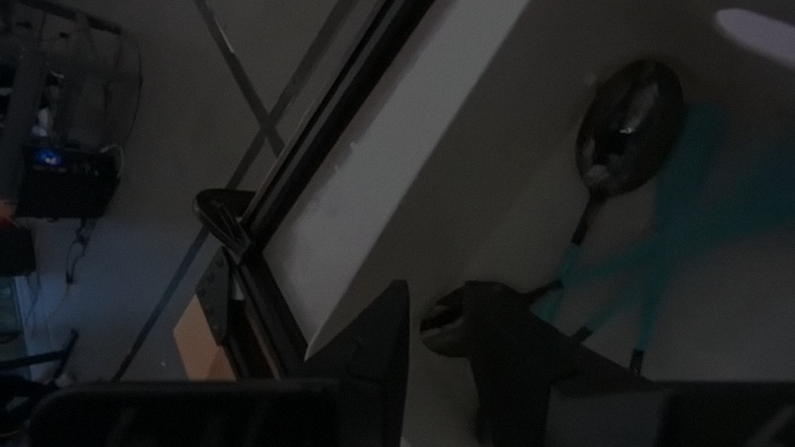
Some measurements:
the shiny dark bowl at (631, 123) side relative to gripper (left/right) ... right
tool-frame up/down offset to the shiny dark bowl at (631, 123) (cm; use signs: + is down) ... -4.0
